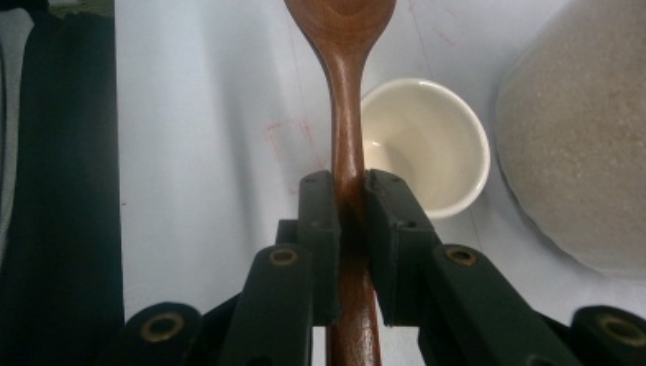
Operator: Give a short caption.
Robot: Robot gripper holding a wooden spoon
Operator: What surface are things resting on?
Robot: A white surface with faint red marks
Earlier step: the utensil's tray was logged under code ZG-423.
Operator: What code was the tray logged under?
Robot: ZG-423
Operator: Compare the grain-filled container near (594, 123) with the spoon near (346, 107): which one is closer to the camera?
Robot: the spoon
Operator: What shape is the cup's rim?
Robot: Round
